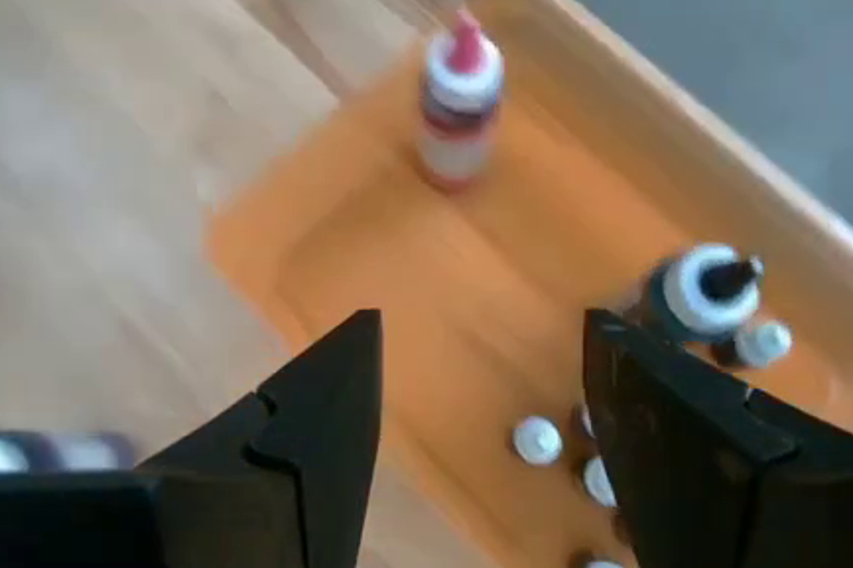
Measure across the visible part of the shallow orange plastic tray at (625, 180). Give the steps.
Physical span: about 22.3 cm
Edges: (428, 492), (749, 147)
Span in pixels = sqrt((749 - 428)^2 + (492 - 147)^2) = 471 px
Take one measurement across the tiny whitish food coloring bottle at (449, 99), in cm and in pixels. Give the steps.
Physical span: about 3.0 cm
Edges: (422, 97), (499, 104)
Span in pixels = sqrt((499 - 422)^2 + (104 - 97)^2) = 77 px
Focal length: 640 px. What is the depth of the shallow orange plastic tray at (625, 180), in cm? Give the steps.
Depth = focal length * physical span / span in pixels = 640 * 22.3 / 471 = 30.3 cm
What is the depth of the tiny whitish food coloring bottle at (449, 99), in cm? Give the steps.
Depth = focal length * physical span / span in pixels = 640 * 3.0 / 77 = 24.9 cm
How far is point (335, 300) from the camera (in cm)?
30.7
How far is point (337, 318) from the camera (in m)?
0.304
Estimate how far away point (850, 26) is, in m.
1.304
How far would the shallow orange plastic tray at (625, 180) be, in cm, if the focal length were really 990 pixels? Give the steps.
Depth = focal length * physical span / span in pixels = 990 * 22.3 / 471 = 46.9 cm
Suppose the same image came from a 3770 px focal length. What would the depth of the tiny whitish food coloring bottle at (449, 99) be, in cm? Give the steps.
Depth = focal length * physical span / span in pixels = 3770 * 3.0 / 77 = 146.9 cm
